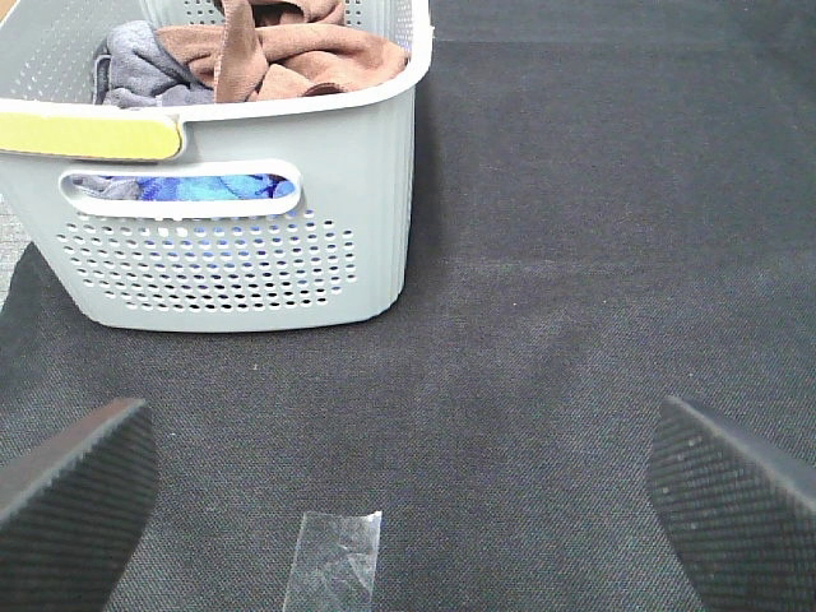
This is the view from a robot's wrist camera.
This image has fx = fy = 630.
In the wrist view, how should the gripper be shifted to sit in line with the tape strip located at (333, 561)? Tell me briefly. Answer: Shift 3.6 cm left and 19.1 cm down.
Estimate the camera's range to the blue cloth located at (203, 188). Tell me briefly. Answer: Roughly 40.3 cm from the viewpoint.
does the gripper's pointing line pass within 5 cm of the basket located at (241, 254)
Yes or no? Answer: No.
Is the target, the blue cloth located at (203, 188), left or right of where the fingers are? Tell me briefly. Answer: Hmm, left.
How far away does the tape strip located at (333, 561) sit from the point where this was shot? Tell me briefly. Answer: Roughly 34.0 cm.
